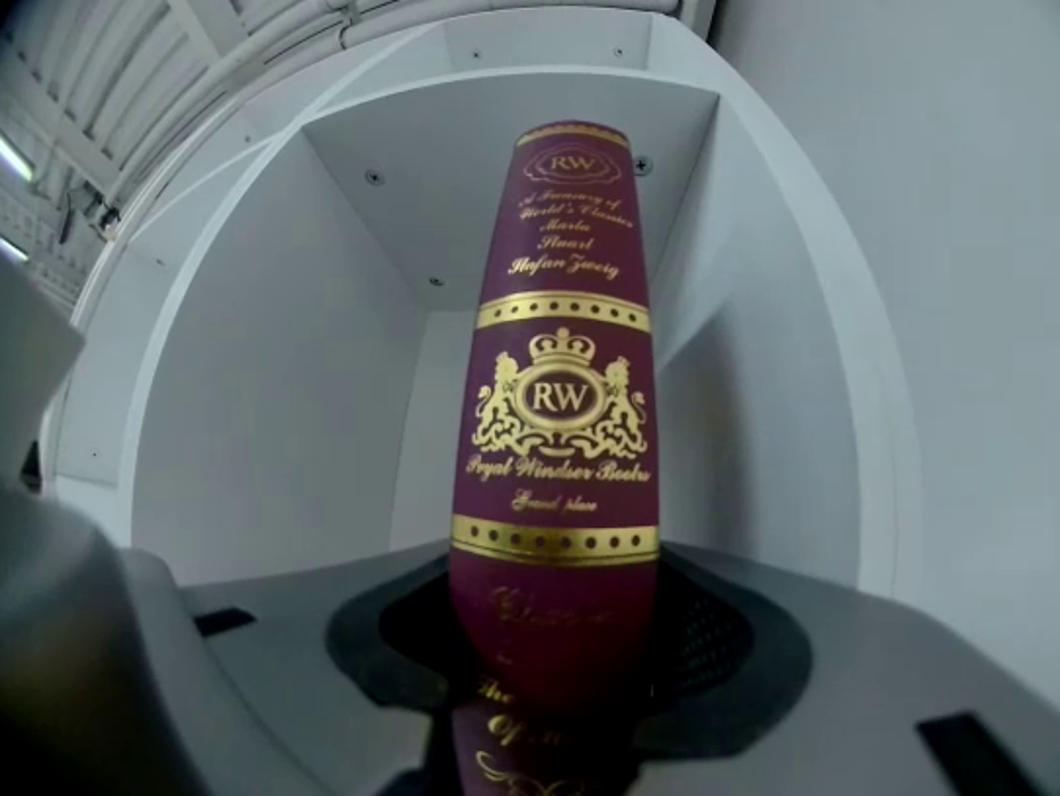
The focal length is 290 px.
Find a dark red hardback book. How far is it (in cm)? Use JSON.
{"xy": [556, 495], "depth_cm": 5.9}
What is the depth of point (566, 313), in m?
0.068
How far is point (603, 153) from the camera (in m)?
0.087
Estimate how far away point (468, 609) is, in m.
0.058
